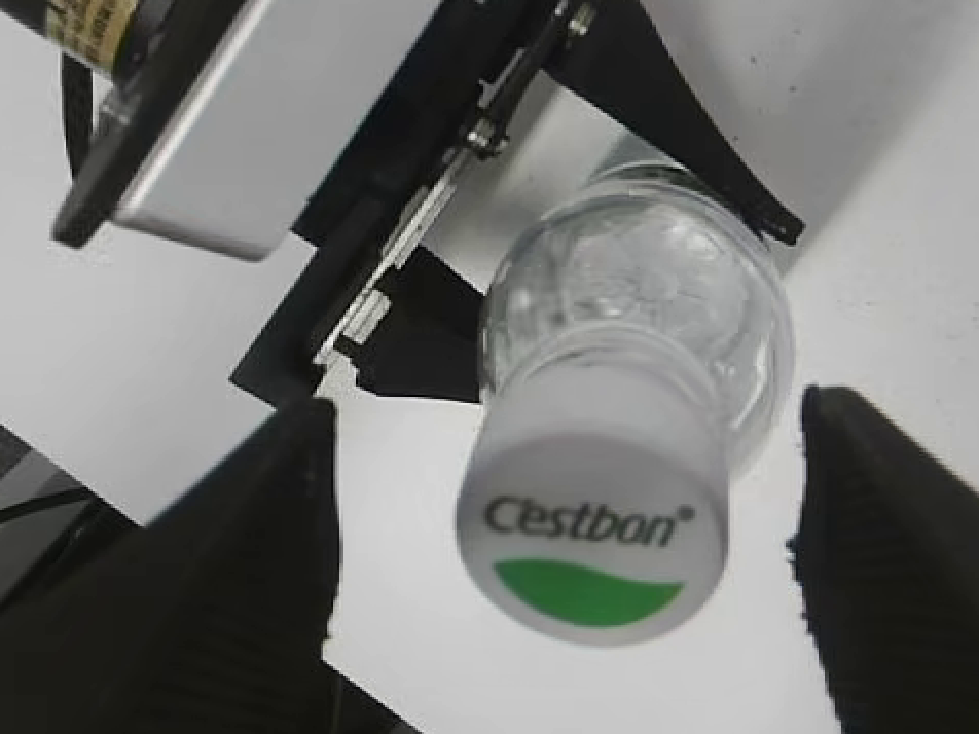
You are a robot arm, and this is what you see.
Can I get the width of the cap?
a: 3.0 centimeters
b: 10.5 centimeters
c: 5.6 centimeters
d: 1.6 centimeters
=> a
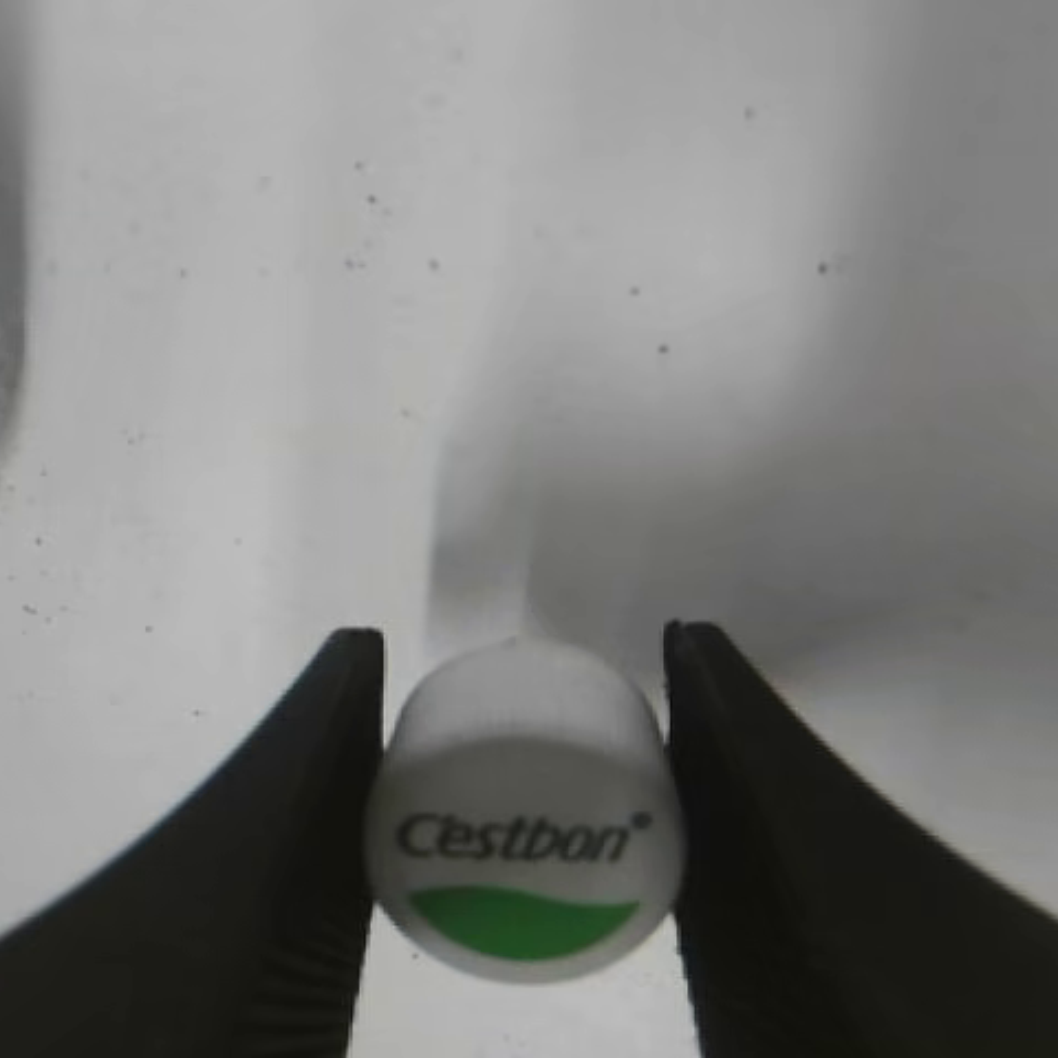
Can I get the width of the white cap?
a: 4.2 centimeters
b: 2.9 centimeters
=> b
